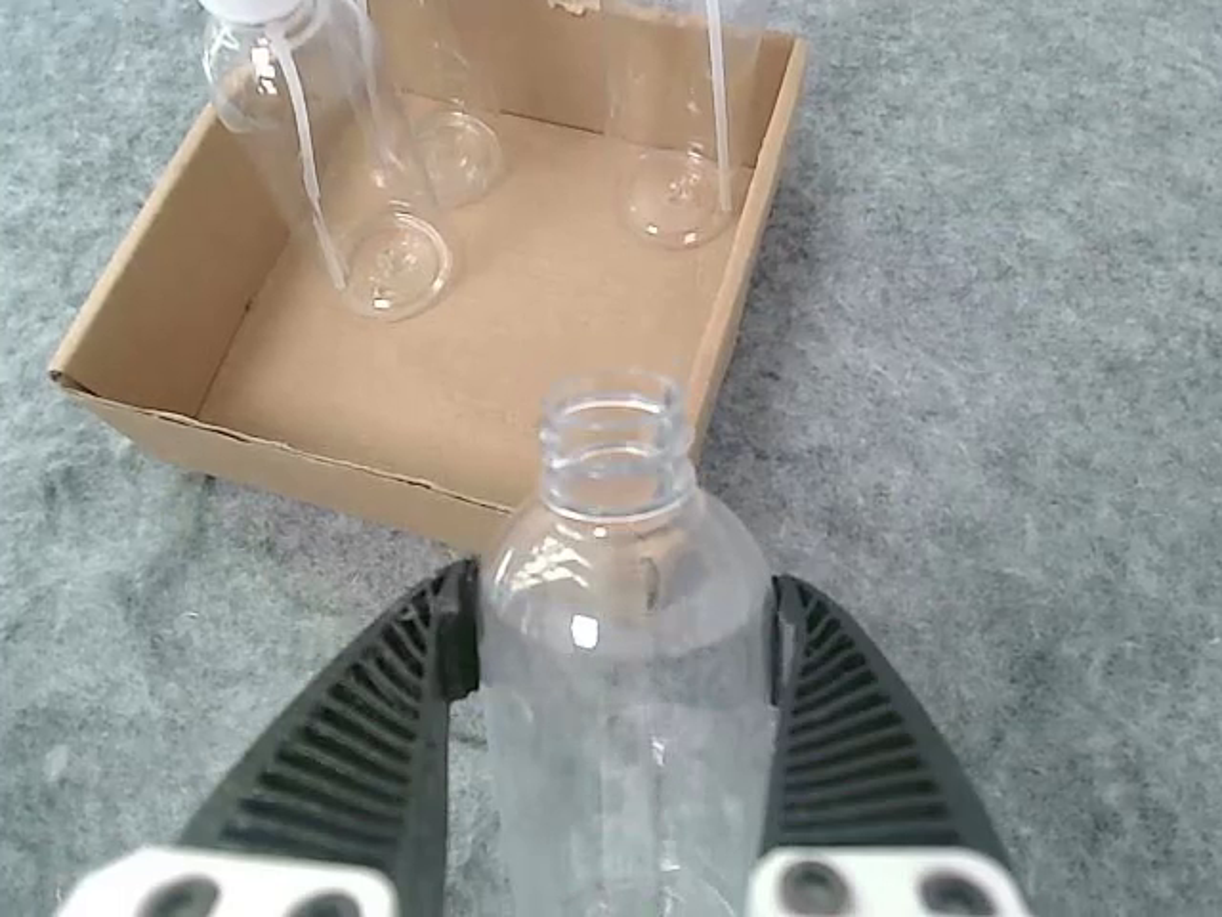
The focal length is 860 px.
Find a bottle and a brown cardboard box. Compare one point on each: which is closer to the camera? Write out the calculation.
Bottle: pixel (625, 625), depth: about 12.9 cm
Brown cardboard box: pixel (214, 348), depth: about 25.9 cm
Depths: 12.9 < 25.9
Answer: bottle
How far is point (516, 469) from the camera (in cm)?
24.9
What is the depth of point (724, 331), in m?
0.205
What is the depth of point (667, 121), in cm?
28.1
